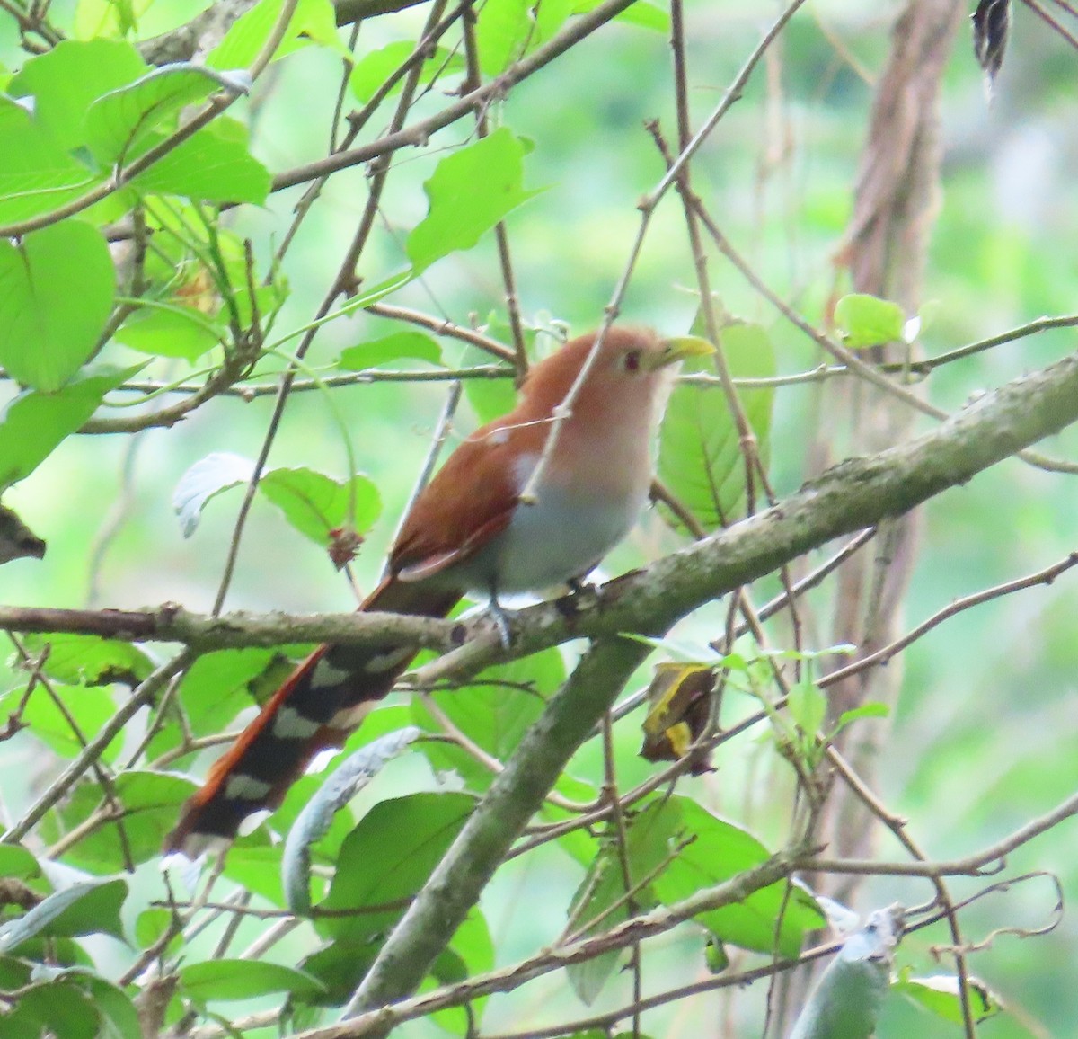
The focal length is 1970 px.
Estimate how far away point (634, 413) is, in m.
1.01
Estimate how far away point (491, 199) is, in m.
0.76
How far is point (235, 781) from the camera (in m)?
0.93
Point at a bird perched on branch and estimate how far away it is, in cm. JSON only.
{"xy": [472, 544], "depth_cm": 96.9}
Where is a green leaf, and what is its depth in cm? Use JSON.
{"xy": [715, 431], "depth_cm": 93.3}
